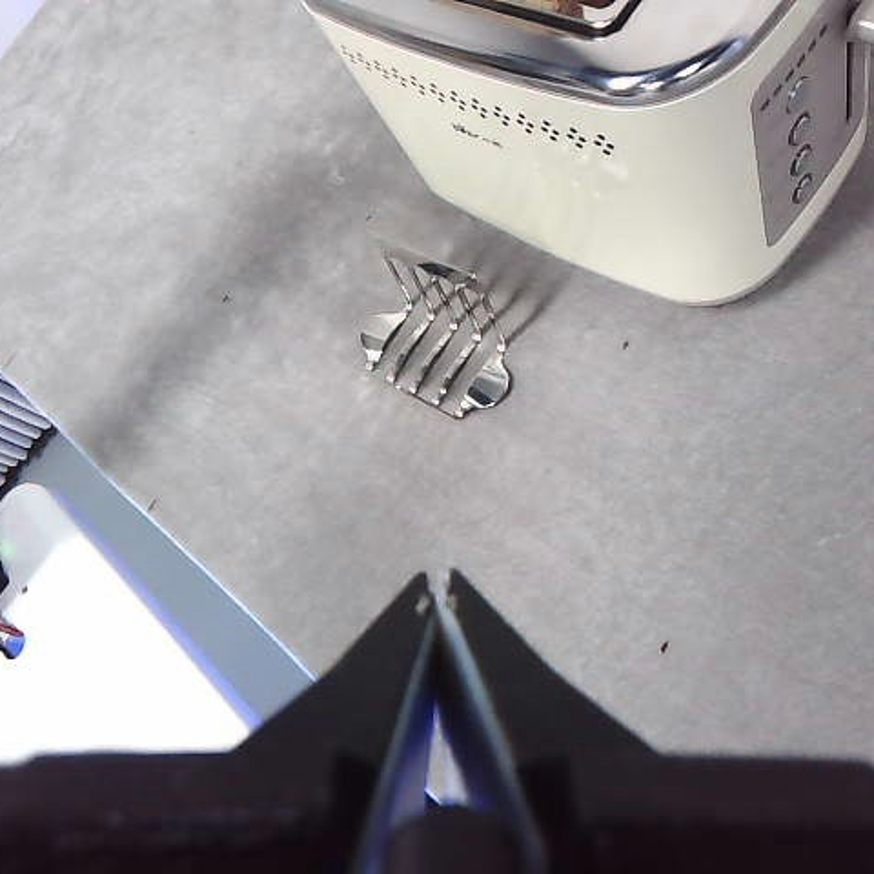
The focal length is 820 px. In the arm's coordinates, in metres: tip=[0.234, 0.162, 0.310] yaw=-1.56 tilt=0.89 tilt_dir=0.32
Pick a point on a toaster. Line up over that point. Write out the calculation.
Toaster: pixel (607, 128)
Going straight down, the gripper lands at: (665, 775)
Gap right in the picture ≈ 0.021 m (measured in the arm's xy plane; from this camera angle, the point appears left of the landing spot)
Gap up in the picture ≈ 0.220 m
Picture right, in the arm's axes = (cos(yaw), sin(yaw)) = (cos(-1.56), sin(-1.56)) = (0.011, -1.000)
Picture up, in the arm's axes = (-sin(yaw), cos(yaw)) = (1.000, 0.011)
Move = gap right × picture right + gap up × picture up = 0.021 × (0.011, -1.000) + 0.220 × (1.000, 0.011) = (0.220, -0.019) m
Goal = tip + move = (0.234, 0.162) + (0.220, -0.019) = (0.454, 0.143) m
Distance to move = √(0.220² + (-0.019)²) = 0.221 m
Lined up before the move (within 0.02 m)? 0.221 ≥ 0.02, so no
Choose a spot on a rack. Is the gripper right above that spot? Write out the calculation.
Rack: pixel (437, 332)
Going straight down, the gripper lands at: (665, 775)
Gap right in the picture ≈ -0.107 m
Gap up in the picture ≈ 0.254 m
Picture right, in the arm's axes = (cos(yaw), sin(yaw)) = (cos(-1.56), sin(-1.56)) = (0.011, -1.000)
Picture up, in the arm's axes = (-sin(yaw), cos(yaw)) = (1.000, 0.011)
Move = gap right × picture right + gap up × picture up = -0.107 × (0.011, -1.000) + 0.254 × (1.000, 0.011) = (0.253, 0.110) m
Goal = tip + move = (0.234, 0.162) + (0.253, 0.110) = (0.487, 0.272) m
Distance to move = √(0.253² + 0.110²) = 0.276 m
Lined up (within 0.02 m)? 0.276 ≥ 0.02, so no
